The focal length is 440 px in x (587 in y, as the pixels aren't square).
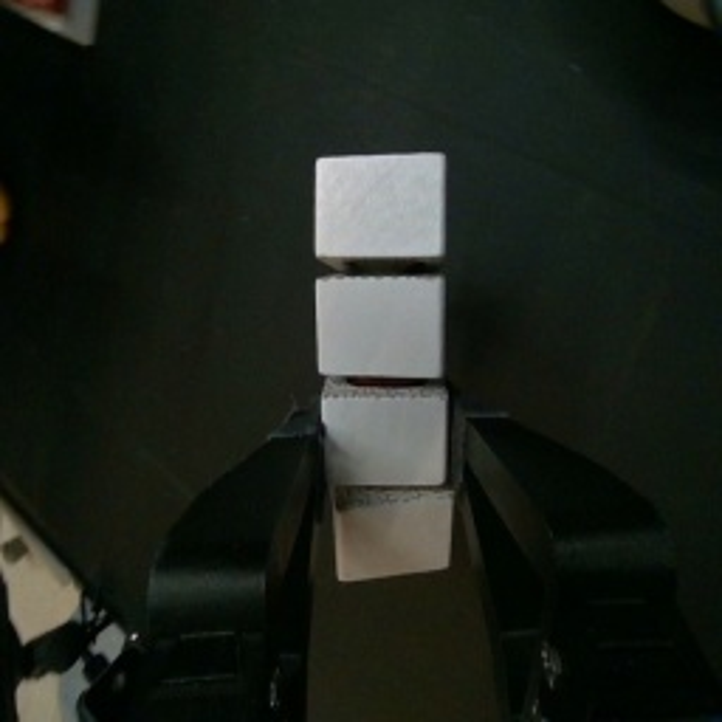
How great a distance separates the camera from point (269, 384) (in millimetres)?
249

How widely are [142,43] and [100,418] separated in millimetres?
192

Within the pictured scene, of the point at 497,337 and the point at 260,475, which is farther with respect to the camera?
the point at 497,337

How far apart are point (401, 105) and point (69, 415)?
0.983ft

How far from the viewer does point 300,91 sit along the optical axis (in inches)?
8.92

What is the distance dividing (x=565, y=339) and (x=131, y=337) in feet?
0.871

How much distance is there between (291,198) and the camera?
234 mm

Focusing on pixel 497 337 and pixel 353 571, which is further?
pixel 497 337

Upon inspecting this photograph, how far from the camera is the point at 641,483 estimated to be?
17.5cm

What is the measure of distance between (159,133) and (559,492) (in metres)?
0.277

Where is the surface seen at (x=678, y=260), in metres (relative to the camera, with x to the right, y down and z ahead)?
(0.118, -0.027, 0.164)

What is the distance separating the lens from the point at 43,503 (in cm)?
35.8

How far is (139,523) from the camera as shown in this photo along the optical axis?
12.12 inches

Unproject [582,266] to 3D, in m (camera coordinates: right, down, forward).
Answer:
(0.088, -0.028, 0.178)

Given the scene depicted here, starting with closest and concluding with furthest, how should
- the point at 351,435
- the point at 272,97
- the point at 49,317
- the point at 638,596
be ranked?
the point at 638,596
the point at 351,435
the point at 272,97
the point at 49,317

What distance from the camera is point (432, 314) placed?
11.4cm

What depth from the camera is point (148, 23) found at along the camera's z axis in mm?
268

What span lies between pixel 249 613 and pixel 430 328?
0.067 m

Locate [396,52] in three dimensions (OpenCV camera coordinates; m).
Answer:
(0.015, -0.106, 0.204)

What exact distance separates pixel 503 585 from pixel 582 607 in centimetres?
3.8

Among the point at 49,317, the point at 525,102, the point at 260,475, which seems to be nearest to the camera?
the point at 260,475

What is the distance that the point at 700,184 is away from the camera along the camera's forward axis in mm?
159

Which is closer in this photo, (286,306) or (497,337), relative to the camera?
(497,337)
